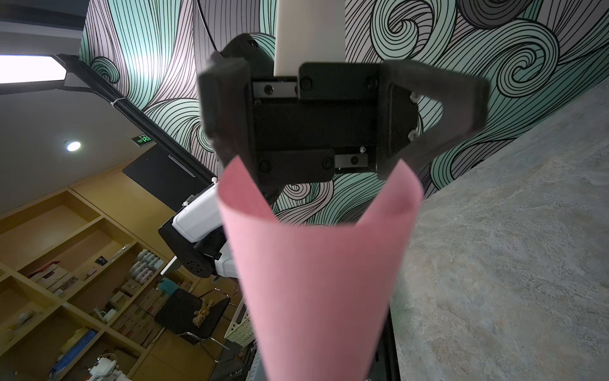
pre-approach end effector alignment for the pink paper located at (307, 299) ... 0.1 centimetres to the left, 4.6 centimetres up
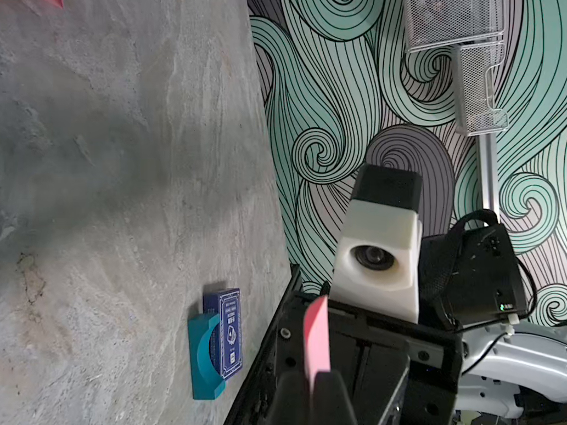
pre-approach end effector alignment for the pink paper located at (314, 322) ... 0.1 centimetres to the right, 0.6 centimetres up
